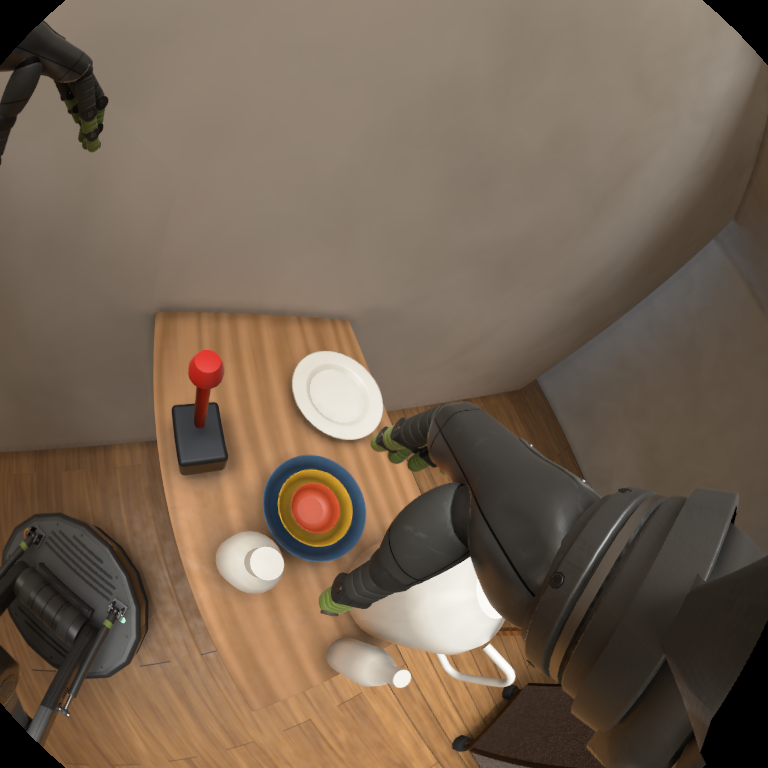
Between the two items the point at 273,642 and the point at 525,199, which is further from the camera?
the point at 525,199

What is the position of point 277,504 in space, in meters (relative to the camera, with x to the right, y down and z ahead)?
(-0.177, 0.200, 0.451)

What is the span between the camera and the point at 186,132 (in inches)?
9.49

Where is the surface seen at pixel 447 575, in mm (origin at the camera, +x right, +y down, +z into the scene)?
(79, 237, 314)

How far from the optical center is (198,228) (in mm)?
391

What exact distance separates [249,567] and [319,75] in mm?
594

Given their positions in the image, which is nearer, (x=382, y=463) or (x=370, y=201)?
(x=370, y=201)

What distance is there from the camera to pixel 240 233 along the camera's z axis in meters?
0.44

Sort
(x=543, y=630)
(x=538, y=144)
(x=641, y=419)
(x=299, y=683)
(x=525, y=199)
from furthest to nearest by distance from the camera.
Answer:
1. (x=641, y=419)
2. (x=525, y=199)
3. (x=538, y=144)
4. (x=299, y=683)
5. (x=543, y=630)

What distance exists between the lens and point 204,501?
1.284 feet

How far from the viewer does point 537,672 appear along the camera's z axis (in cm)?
121.4

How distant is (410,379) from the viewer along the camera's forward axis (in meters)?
1.43

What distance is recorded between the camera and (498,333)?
1335 mm

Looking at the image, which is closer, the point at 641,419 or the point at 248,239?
the point at 248,239

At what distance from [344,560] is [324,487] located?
143 mm

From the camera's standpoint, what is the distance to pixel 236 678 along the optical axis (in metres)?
0.25

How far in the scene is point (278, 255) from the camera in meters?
0.53

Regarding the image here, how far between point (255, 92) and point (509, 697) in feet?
8.42

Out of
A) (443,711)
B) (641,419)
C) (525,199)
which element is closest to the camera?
(525,199)

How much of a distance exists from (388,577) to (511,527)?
6.1 centimetres

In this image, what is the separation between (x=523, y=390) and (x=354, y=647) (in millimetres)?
3199

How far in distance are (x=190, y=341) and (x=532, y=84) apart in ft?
2.73

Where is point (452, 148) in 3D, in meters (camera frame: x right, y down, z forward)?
(0.126, -0.434, 0.425)
